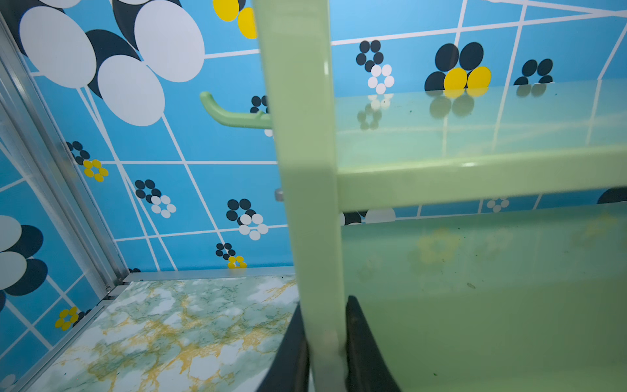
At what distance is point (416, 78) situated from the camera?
1.048 feet

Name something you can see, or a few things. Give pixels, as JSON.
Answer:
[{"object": "green hook", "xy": [224, 113]}]

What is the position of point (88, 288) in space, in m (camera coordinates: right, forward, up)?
(-0.437, 0.402, -0.183)

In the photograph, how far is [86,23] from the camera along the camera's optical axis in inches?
11.54

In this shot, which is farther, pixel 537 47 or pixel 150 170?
pixel 150 170

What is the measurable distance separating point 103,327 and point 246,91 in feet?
1.27

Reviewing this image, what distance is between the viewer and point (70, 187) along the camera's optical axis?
14.16 inches

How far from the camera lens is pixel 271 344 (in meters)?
0.29

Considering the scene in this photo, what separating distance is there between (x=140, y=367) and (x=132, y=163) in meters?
0.28

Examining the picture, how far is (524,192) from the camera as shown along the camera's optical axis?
0.202 ft

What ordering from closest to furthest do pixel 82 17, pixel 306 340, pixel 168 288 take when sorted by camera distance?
pixel 306 340, pixel 82 17, pixel 168 288

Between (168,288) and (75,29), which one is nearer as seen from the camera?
(75,29)

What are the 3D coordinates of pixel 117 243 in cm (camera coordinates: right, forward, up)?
(-40.4, 42.0, -11.1)

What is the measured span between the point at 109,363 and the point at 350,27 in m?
0.51

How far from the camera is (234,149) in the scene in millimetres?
358

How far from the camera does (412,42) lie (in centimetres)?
30.3

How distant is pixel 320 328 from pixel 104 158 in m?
0.48

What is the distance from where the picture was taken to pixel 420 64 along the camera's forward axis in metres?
0.31
